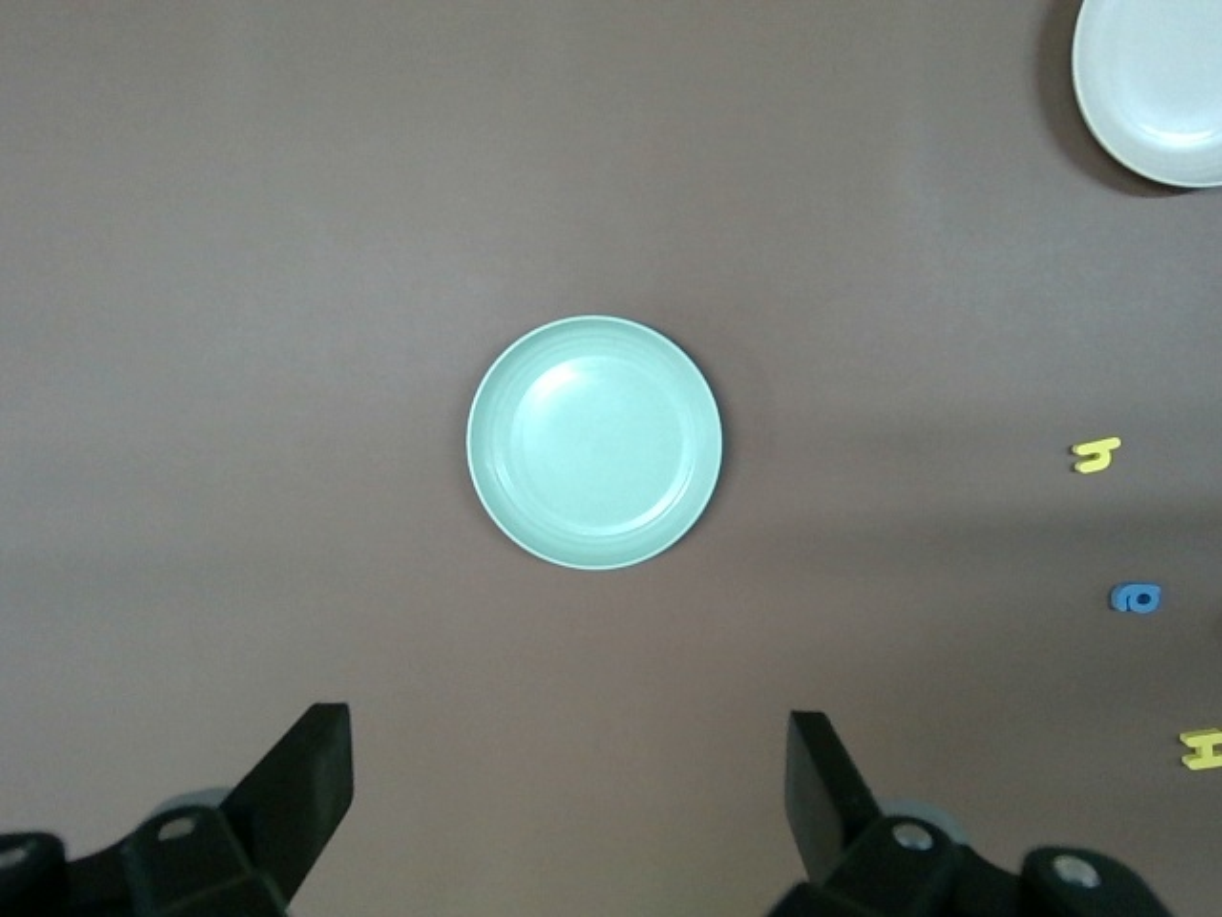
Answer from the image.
If the pale plate located at (1148,56) were picked up and set down at the mint-green plate located at (592,425), it would have traveled across the image to the left.
The way the pale plate located at (1148,56) must go, vertically in the frame, to land at the mint-green plate located at (592,425) is down.
